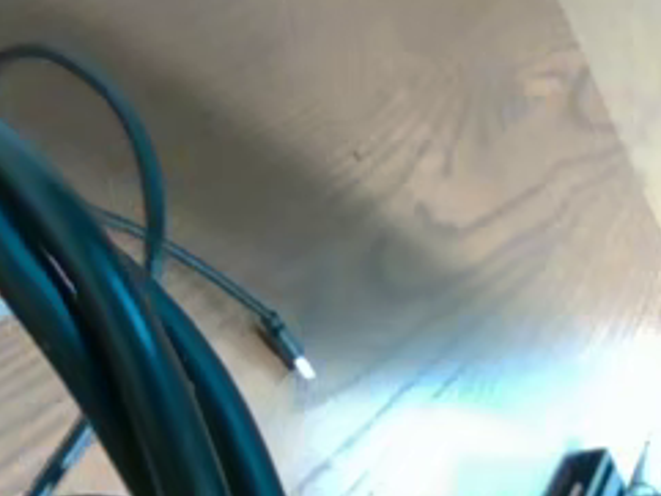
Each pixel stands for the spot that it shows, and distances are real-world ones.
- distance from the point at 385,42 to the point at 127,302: 52.2 cm
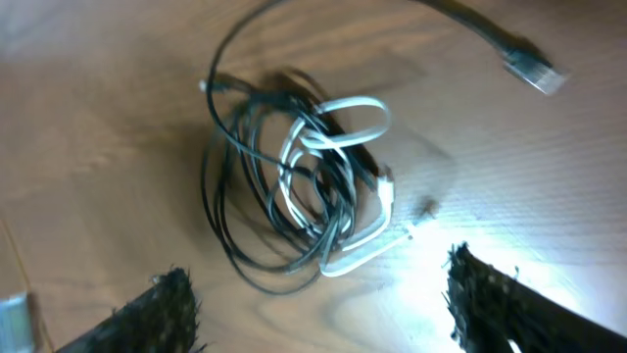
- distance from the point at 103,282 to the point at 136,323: 60.2 cm
